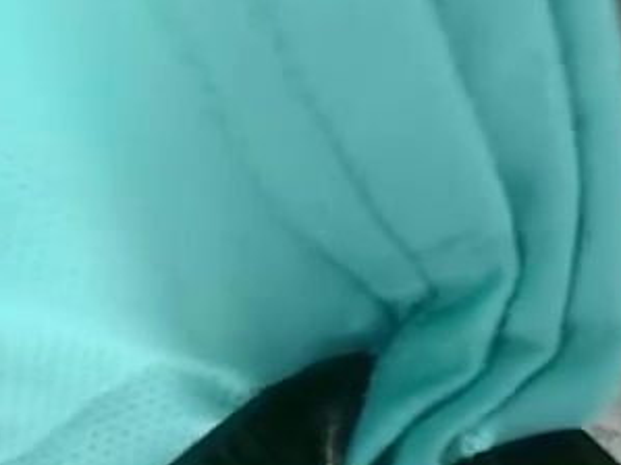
- pixel (437, 36) camera depth: 0.10 meters
- pixel (119, 304) or pixel (586, 223) nearer camera: pixel (586, 223)
- range pixel (437, 36) to pixel (3, 142): 0.05 meters
- range pixel (77, 225) to pixel (466, 347): 0.05 meters
